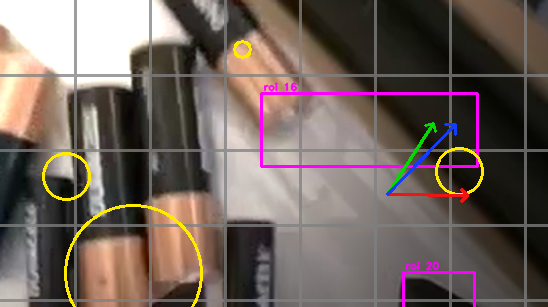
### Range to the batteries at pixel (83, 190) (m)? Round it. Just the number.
0.13

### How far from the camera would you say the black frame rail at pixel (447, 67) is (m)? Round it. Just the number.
0.13

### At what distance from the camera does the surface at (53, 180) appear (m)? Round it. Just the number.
0.14

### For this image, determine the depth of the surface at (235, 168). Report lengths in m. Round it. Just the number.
0.14

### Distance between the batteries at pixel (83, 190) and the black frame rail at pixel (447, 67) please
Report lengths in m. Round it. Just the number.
0.08

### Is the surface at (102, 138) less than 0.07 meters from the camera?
Nope.

